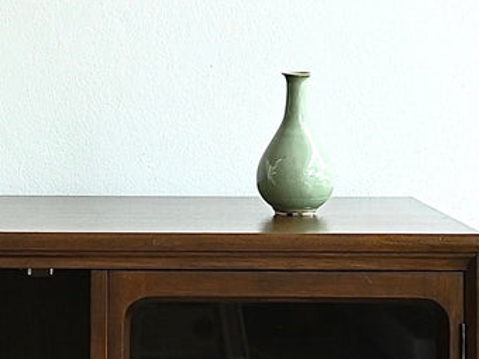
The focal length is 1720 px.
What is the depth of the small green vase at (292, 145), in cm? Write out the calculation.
Edge pixels: (284, 73), (313, 215)
Real size ≈ 14.7 cm
Size in pixels = √((313 − 284)² + (215 − 73)²) = 145 px
Distance from the camera = focal length × real size ÷ size in pixels = 1720 × 14.7 ÷ 145 = 174.4 cm
